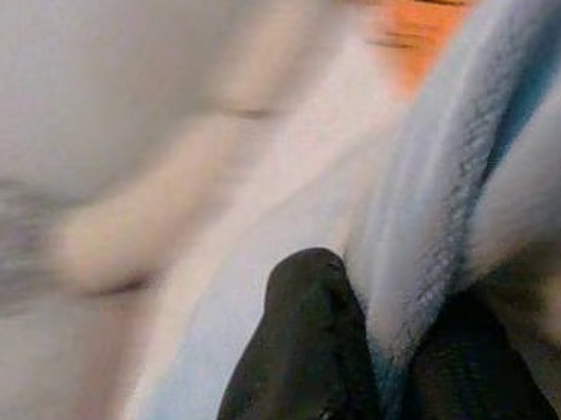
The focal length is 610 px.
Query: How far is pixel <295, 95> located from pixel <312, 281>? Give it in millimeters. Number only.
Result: 893
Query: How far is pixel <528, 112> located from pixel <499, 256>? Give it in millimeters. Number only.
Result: 16
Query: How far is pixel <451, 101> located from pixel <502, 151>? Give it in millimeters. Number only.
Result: 8
